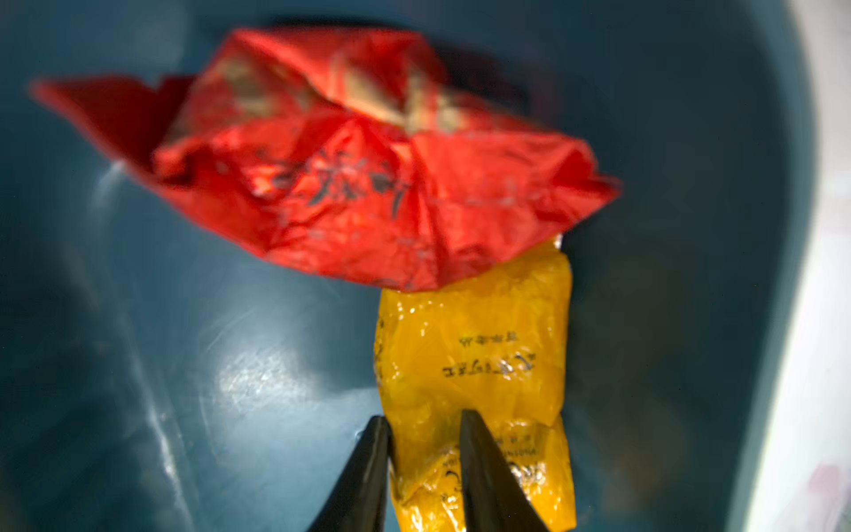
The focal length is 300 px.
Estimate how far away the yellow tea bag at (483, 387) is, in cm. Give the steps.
Actual size ~ 5.5 cm
Opposite edges: (378, 389), (565, 386)
Size in the image = sqrt((565 - 378)**2 + (389 - 386)**2) = 187 px
Depth = focal length * actual size / size in the image = 300 * 5.5 / 187 = 8.8 cm
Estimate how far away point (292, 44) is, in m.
0.060
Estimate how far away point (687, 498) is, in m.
0.070
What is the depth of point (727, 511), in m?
0.063
